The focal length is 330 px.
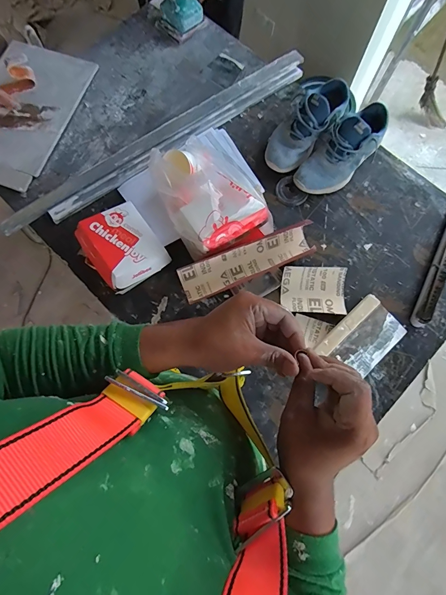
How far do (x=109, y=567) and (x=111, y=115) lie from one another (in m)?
0.953

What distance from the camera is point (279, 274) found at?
74.4cm

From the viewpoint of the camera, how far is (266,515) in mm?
287

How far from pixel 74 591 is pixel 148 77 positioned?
3.432ft

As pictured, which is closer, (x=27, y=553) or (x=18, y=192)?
(x=27, y=553)

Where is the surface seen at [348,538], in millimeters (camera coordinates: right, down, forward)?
(494, 949, 1282)

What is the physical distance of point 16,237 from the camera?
1.533 metres

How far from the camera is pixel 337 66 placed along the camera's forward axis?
1.440 metres

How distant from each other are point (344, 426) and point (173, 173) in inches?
22.77

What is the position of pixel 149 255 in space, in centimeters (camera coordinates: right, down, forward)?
(-15.7, -9.0, 69.1)

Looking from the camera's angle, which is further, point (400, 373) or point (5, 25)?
point (5, 25)

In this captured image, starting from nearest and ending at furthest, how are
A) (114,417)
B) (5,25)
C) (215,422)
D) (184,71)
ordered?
(114,417), (215,422), (184,71), (5,25)

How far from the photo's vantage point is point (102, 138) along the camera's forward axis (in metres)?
0.839

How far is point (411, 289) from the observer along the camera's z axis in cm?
74.3

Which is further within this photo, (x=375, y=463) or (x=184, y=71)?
(x=375, y=463)

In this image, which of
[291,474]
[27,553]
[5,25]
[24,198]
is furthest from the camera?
[5,25]

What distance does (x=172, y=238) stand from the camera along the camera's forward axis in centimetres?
75.9

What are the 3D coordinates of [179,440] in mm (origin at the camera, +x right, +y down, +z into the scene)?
(-44, 144, 327)

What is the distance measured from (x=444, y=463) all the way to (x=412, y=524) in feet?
0.900

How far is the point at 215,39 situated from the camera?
0.907 metres

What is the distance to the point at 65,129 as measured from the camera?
84.4cm

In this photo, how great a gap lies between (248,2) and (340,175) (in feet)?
4.400

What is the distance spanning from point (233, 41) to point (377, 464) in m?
1.601
